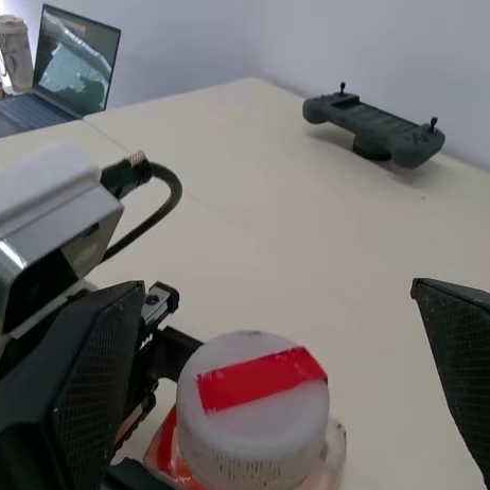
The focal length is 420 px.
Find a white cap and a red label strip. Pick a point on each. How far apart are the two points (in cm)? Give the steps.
White cap: pixel (250, 451), depth ~ 10.1 cm
Red label strip: pixel (237, 384), depth ~ 11.3 cm
Difference in the image plane ~ 1.3 cm
Depth difference = 11.3 - 10.1 = 1.2 cm
Distance = sqrt(difference in the image plane**2 + depth difference**2) = sqrt(1.3**2 + 1.2**2) = 1.8 cm
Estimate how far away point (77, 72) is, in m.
0.956
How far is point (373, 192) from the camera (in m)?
0.542
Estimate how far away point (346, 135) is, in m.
0.671
